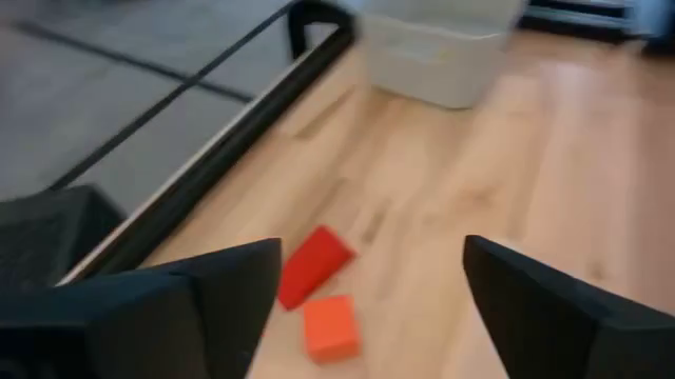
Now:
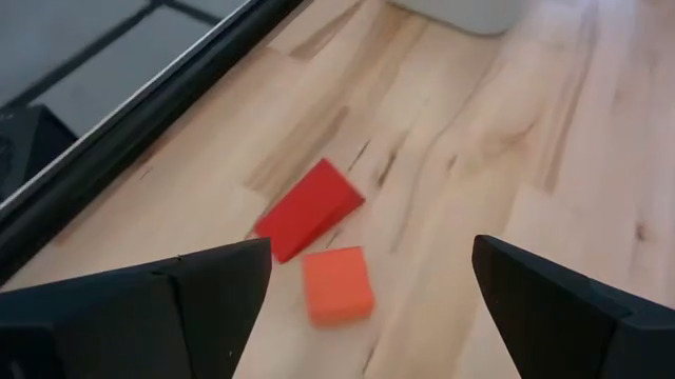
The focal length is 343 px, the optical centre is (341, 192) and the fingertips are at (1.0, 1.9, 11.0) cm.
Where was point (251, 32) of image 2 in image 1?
[265, 120]
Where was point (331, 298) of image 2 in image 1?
[325, 337]
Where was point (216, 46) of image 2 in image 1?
[237, 135]
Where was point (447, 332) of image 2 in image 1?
[426, 366]
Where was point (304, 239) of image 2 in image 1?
[305, 291]
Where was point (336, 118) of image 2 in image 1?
[333, 188]
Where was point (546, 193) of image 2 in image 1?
[515, 240]
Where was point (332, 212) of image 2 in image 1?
[327, 267]
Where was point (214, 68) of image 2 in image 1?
[235, 153]
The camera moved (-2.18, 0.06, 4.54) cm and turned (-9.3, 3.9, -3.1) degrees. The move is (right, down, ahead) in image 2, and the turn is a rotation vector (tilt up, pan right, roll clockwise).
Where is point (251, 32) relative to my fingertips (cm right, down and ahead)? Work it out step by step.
In image 1: (265, 120)
Lens distortion: small, but there's too little parallax to triangulate reliably
Estimated depth ≈ 27.6 cm
Right of the camera ≈ -7.3 cm
Down from the camera ≈ -13.1 cm
Offset = (right, down, depth) − fingertips = (-7.3, -13.1, 27.6) − (1.0, 1.9, 11.0) = (-8.3, -15.0, 16.6) cm
Between the fingers? no
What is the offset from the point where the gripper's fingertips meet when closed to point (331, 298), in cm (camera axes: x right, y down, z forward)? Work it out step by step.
In image 1: (325, 337)
Lens distortion: small
Without the rotation = (325, 337) rotated by (9.3, -3.9, 3.1) degrees = (297, 274)
Shift in x = 297 − 331 = -34 px
Pixels from centre = 297 − 341 = -44 px
Depth = (focal length × move right − pixels from centre × move ahead) ÷ shift = (343 × (-2.18) − (-44) × 4.54) ÷ (-34) = (-747.74 − (-199.76)) ÷ (-34) = -547.98 ÷ (-34) = 16.1 cm
Right of the camera = (x − centre x) × depth ÷ focal length = (331 − 341) × 16.1 ÷ 343 = -0.5 cm
Down from the camera = (y − centre y) × depth ÷ focal length = (298 − 192) × 16.1 ÷ 343 = 5.0 cm
Offset = (right, down, depth) − fingertips = (-0.5, 5.0, 16.1) − (1.0, 1.9, 11.0) = (-1.5, 3.1, 5.1) cm
Between the fingers? no
